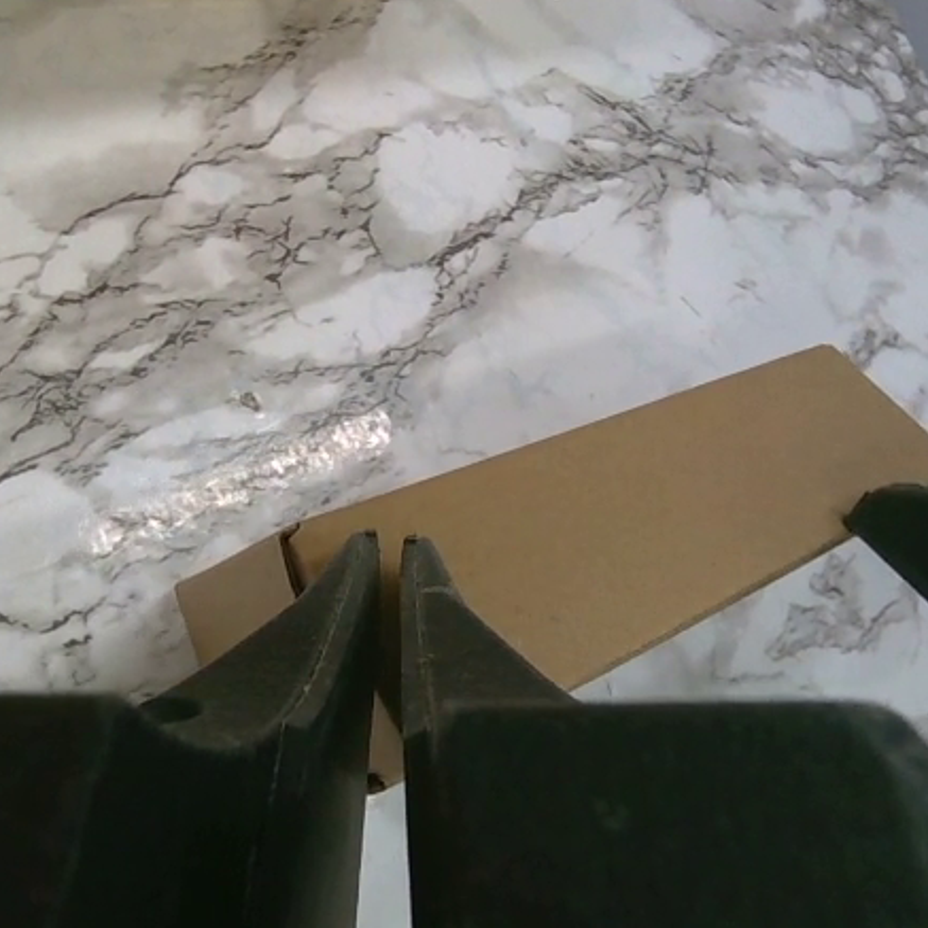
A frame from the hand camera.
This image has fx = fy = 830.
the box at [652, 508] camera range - 0.18m
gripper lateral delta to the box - right: 0.06m
